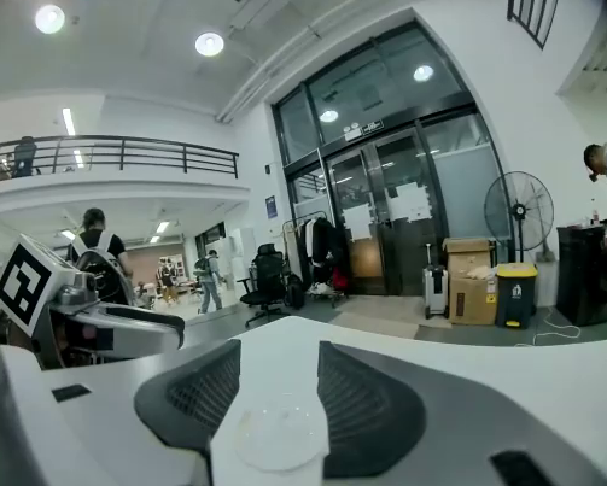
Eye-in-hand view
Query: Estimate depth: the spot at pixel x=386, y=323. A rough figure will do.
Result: 1.95 m
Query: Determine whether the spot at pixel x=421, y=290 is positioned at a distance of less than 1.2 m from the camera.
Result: nope
